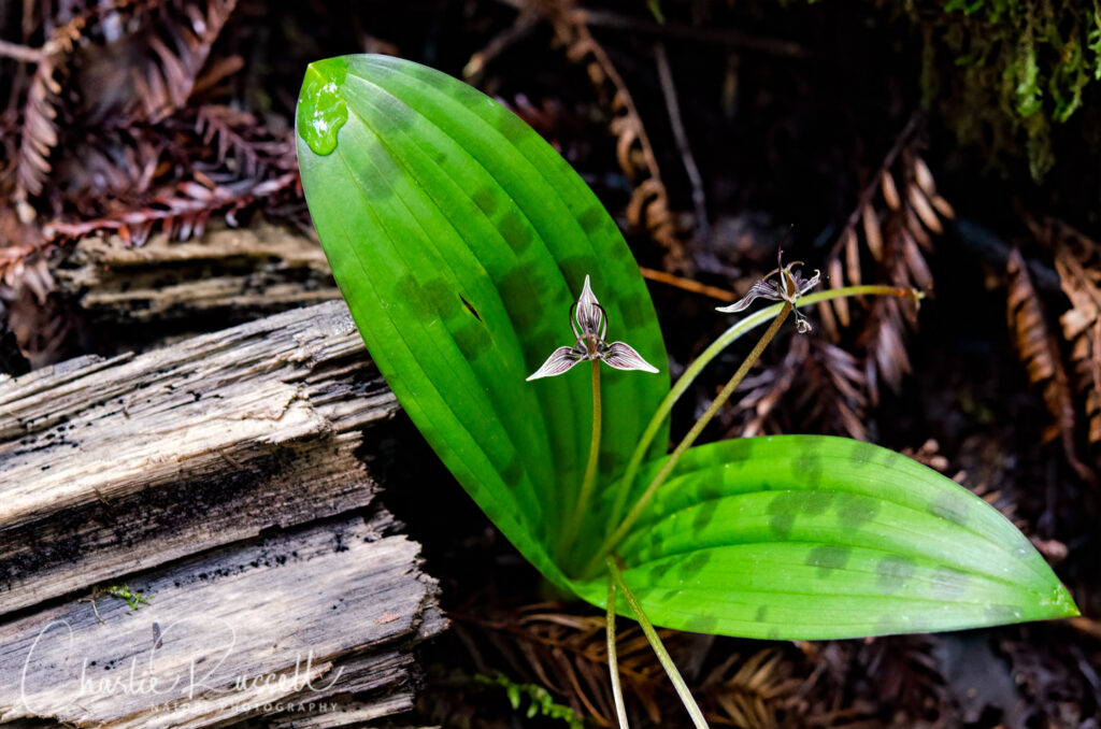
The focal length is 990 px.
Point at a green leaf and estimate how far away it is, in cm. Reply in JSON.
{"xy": [476, 284], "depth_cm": 22.3}
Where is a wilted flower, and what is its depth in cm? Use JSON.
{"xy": [590, 342], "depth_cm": 20.2}
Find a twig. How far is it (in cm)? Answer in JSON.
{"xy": [694, 32], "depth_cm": 30.8}
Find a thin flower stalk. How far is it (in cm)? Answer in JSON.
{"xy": [716, 353], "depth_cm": 23.2}
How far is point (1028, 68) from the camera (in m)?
0.250
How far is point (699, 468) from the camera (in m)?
0.240
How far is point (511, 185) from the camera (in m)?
0.223
